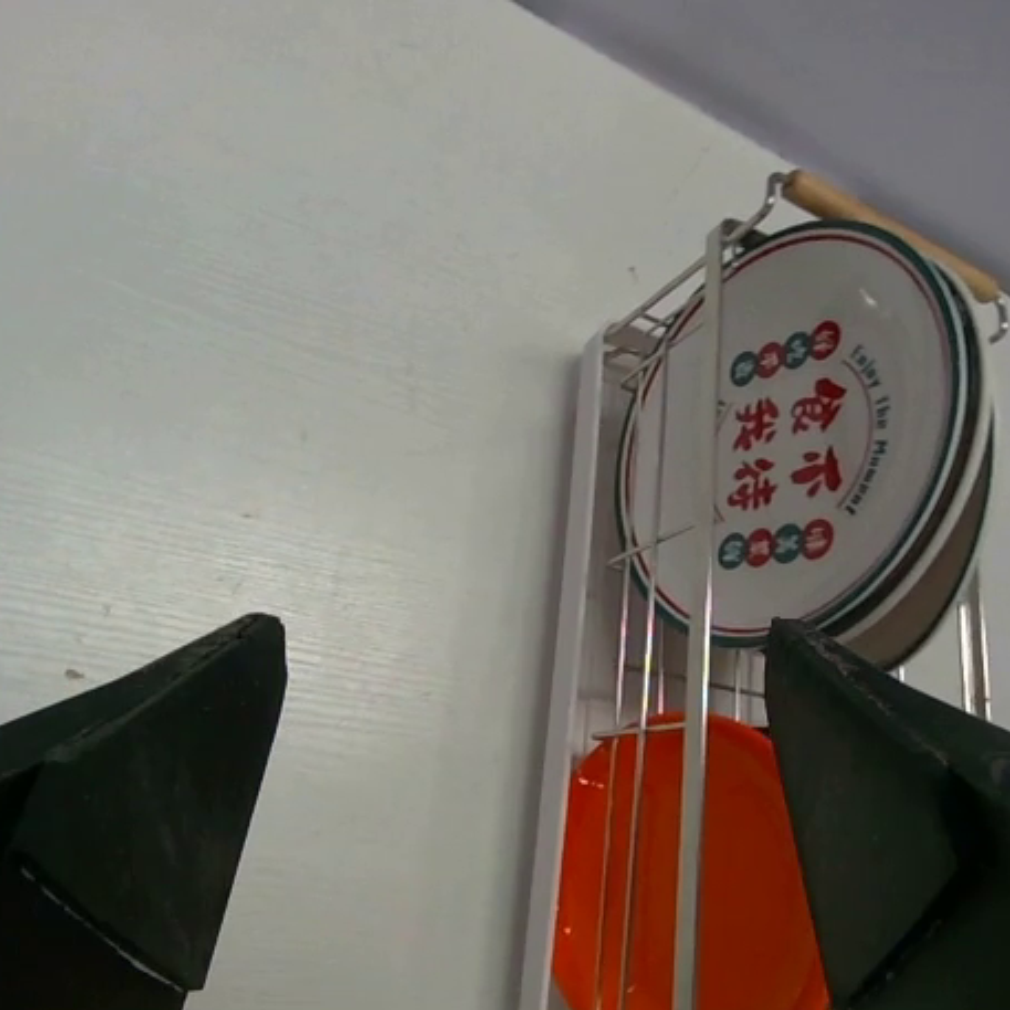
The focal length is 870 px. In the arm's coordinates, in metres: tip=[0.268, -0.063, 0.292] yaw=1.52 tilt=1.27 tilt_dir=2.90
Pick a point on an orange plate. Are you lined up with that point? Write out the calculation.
Orange plate: at (750, 902)
Spot straight below the gripper: (210, 753)
Error right in the picture ≈ 0.192 m
Error up in the picture ≈ -0.058 m
Picture right, in the arm's axes = (cos(yaw), sin(yaw)) = (cos(1.52), sin(1.52)) = (0.051, 0.999)
Picture up, in the arm's axes = (-sin(yaw), cos(yaw)) = (-0.999, 0.051)
Move = error right × picture right + error up × picture up = 0.192 × (0.051, 0.999) + (-0.058) × (-0.999, 0.051) = (0.068, 0.189) m
New position = tip + move = (0.268, -0.063) + (0.068, 0.189) = (0.336, 0.126) m
Distance to move = √(0.068² + 0.189²) = 0.201 m
Lined up (within 0.02 m)? 0.201 ≥ 0.02, so no
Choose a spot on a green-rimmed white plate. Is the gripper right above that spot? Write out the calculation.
Green-rimmed white plate: at (812, 456)
Spot straight below the gripper: (210, 753)
Error right in the picture ≈ 0.215 m
Error up in the picture ≈ 0.131 m
Picture right, in the arm's axes = (cos(yaw), sin(yaw)) = (cos(1.52), sin(1.52)) = (0.051, 0.999)
Picture up, in the arm's axes = (-sin(yaw), cos(yaw)) = (-0.999, 0.051)
Move = error right × picture right + error up × picture up = 0.215 × (0.051, 0.999) + 0.131 × (-0.999, 0.051) = (-0.120, 0.221) m
New position = tip + move = (0.268, -0.063) + (-0.120, 0.221) = (0.148, 0.158) m
Distance to move = √((-0.120)² + 0.221²) = 0.251 m
Lined up (within 0.02 m)? 0.251 ≥ 0.02, so no
